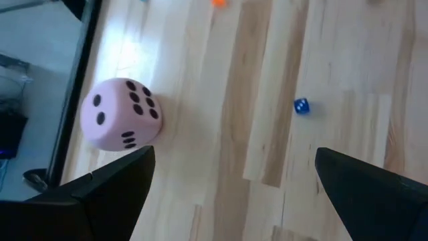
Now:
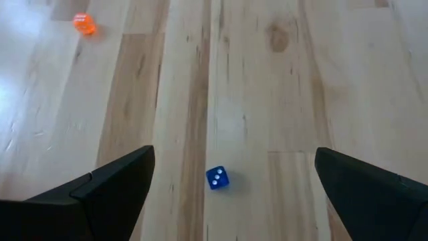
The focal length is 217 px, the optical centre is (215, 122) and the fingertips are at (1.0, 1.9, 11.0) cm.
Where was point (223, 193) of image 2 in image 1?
[304, 117]
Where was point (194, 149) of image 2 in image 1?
[288, 86]
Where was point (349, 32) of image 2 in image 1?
out of view
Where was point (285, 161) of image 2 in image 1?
[358, 98]
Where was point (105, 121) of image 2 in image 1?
[230, 66]
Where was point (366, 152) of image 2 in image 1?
out of view
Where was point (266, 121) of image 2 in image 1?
[348, 67]
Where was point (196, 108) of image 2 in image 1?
[292, 58]
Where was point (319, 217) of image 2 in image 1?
[378, 142]
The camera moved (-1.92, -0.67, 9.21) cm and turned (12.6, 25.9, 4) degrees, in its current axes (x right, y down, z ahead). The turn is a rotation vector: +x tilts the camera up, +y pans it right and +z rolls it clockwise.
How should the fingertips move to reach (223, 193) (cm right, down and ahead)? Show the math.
Same point in image 1: (304, 117)
Lens distortion: small
Corrected for the turn = (304, 117) rotated by (-12.6, -25.9, -4) degrees = (203, 162)
Shift in y = 162 − 193 = -31 px
Pixels from centre = 162 − 122 = 40 px
Depth = (focal length × move down − pixels from centre × move ahead) ÷ shift = (217 × (-0.67) − 40 × 9.21) ÷ (-31) = (-145.39 − 368.4) ÷ (-31) = -513.79 ÷ (-31) = 16.6 cm
Right of the camera = (x − centre x) × depth ÷ focal length = (223 − 215) × 16.6 ÷ 217 = 0.6 cm
Down from the camera = (y − centre y) × depth ÷ focal length = (193 − 122) × 16.6 ÷ 217 = 5.4 cm
Offset = (right, down, depth) − fingertips = (0.6, 5.4, 16.6) − (1.0, 1.9, 11.0) = (-0.4, 3.5, 5.6) cm
If I closed now, would that point be between the fingertips? no
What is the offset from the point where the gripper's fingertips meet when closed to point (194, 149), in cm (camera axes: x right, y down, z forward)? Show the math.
Same point in image 1: (288, 86)
Lens distortion: small
Corrected for the turn = (288, 86) rotated by (-12.6, -25.9, -4) degrees = (186, 134)
Shift in y = 134 − 149 = -15 px
Pixels from centre = 134 − 122 = 12 px
Depth = (focal length × move down − pixels from centre × move ahead) ÷ shift = (217 × (-0.67) − 12 × 9.21) ÷ (-15) = (-145.39 − 110.52) ÷ (-15) = -255.91 ÷ (-15) = 17.1 cm
Right of the camera = (x − centre x) × depth ÷ focal length = (194 − 215) × 17.1 ÷ 217 = -1.7 cm
Down from the camera = (y − centre y) × depth ÷ focal length = (149 − 122) × 17.1 ÷ 217 = 2.1 cm
Offset = (right, down, depth) − fingertips = (-1.7, 2.1, 17.1) − (1.0, 1.9, 11.0) = (-2.7, 0.2, 6.1) cm
If I closed now, would that point be between the fingertips? no
